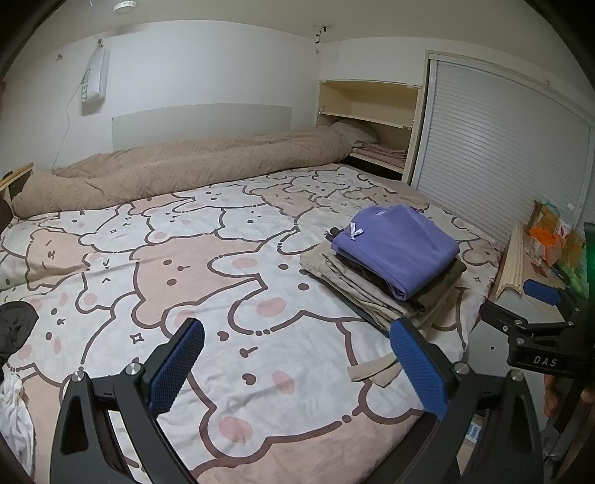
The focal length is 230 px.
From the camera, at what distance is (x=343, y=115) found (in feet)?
4.430

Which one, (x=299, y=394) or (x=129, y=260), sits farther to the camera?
(x=129, y=260)

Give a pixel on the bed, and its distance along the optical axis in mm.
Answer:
[179,283], 476 mm

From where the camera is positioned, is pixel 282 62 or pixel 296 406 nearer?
pixel 296 406

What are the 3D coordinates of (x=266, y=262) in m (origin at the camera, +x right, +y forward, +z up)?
(-0.070, 0.572, -0.015)

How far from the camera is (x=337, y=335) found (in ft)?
1.304

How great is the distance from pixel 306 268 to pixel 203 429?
15.49 inches

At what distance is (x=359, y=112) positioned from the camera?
1.516 metres

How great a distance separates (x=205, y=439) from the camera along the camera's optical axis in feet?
0.720

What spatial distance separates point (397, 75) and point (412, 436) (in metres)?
1.490

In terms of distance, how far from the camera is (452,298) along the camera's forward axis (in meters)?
0.463

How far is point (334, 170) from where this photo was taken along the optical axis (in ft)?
4.224

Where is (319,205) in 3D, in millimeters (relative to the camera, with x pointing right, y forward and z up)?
(95, 880, 198)

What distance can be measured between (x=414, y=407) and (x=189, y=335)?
1.150 feet

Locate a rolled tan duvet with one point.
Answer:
[186,171]

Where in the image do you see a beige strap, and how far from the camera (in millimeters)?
(372, 372), 321 millimeters

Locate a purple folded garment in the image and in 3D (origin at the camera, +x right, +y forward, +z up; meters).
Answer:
(400, 244), at (0.197, 0.397, 0.022)

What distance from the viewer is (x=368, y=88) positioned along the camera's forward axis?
119.7cm

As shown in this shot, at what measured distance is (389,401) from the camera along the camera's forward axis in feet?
0.907

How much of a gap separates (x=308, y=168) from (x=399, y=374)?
3.984 feet

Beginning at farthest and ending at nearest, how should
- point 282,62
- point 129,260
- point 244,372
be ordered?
point 282,62 > point 129,260 > point 244,372
